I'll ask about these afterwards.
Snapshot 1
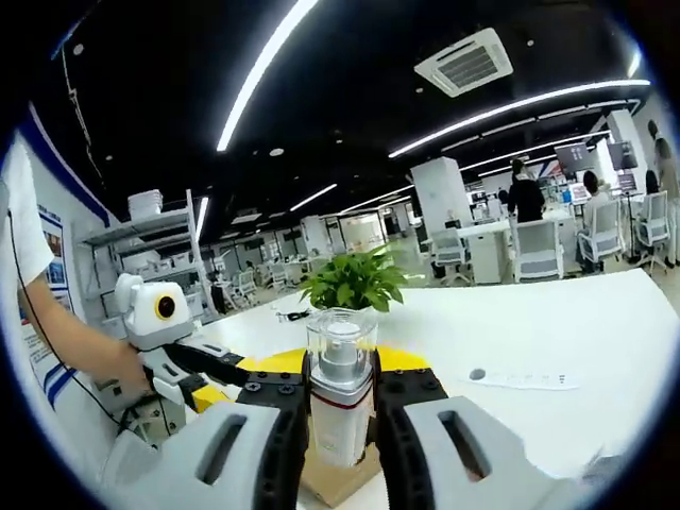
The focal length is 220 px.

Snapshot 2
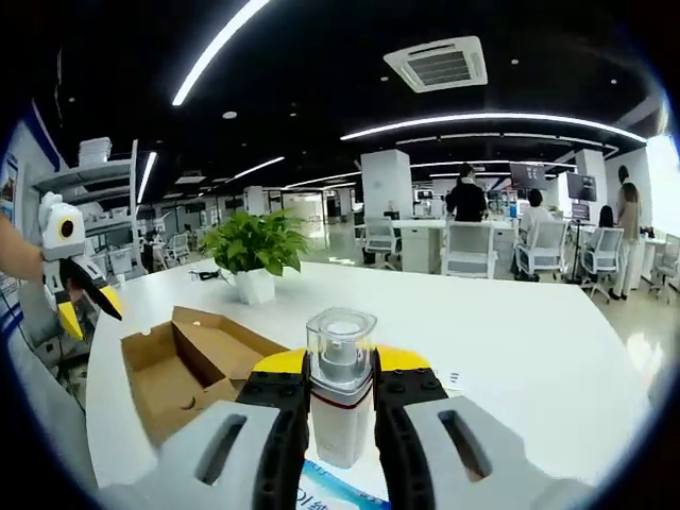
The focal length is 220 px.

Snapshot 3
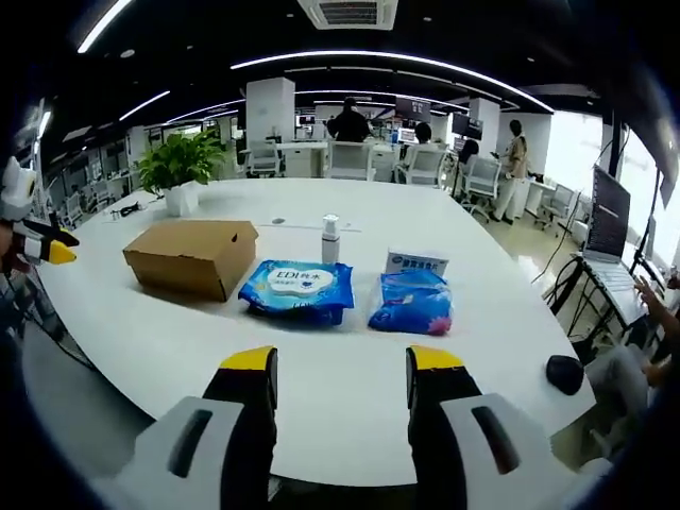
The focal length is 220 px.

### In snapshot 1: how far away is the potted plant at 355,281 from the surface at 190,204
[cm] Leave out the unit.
200

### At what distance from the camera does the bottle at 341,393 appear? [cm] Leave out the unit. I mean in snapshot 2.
8

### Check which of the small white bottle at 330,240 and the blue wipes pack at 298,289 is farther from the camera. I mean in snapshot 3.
small white bottle

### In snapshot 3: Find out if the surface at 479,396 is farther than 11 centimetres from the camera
No.

